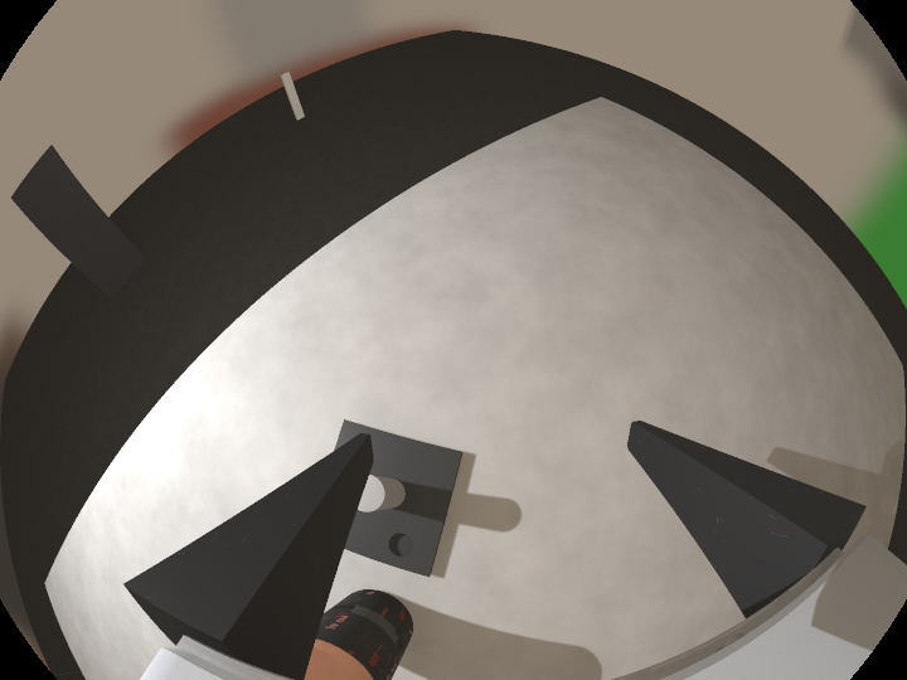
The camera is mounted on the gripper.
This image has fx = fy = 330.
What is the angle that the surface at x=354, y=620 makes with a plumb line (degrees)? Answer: 0°
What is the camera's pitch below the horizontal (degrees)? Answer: 63°
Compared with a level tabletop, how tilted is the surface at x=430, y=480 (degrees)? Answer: 0°
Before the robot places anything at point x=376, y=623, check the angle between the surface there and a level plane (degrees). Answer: 90°
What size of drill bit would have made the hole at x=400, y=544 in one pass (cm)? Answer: 2 centimetres
